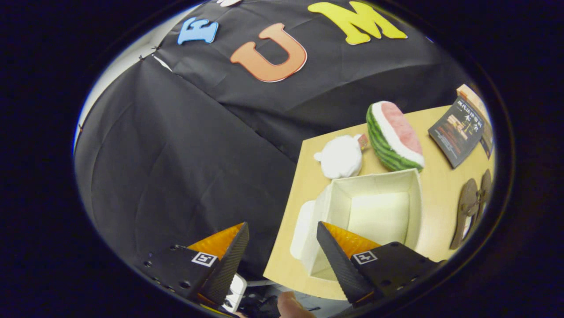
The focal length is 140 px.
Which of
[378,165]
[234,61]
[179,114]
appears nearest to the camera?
[378,165]

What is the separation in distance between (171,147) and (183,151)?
80 mm

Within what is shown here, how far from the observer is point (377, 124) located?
35.1 cm

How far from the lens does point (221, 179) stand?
754mm

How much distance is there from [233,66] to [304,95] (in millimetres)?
423

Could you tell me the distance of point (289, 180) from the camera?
40.43 inches

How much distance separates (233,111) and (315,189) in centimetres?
69.8

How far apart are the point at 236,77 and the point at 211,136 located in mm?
403

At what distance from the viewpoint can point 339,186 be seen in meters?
0.332

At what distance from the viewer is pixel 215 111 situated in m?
0.726

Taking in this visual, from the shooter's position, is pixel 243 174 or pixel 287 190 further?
pixel 287 190

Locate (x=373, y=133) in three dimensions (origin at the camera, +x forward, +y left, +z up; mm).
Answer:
(375, -273, 101)

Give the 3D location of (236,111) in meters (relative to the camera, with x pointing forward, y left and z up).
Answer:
(0.783, 0.301, 0.353)

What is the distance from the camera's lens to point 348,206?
1.184ft

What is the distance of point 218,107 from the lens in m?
0.736

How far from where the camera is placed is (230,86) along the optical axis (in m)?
0.644

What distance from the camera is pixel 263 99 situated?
67.7 cm

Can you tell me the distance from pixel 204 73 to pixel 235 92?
27.4cm

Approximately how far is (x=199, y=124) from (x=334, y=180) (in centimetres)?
76.1

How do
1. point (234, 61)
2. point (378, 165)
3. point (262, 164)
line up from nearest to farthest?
point (378, 165) < point (234, 61) < point (262, 164)

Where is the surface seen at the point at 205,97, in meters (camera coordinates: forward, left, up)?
(0.676, 0.490, 0.446)

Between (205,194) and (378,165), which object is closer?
(378,165)

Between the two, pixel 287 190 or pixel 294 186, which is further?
pixel 287 190
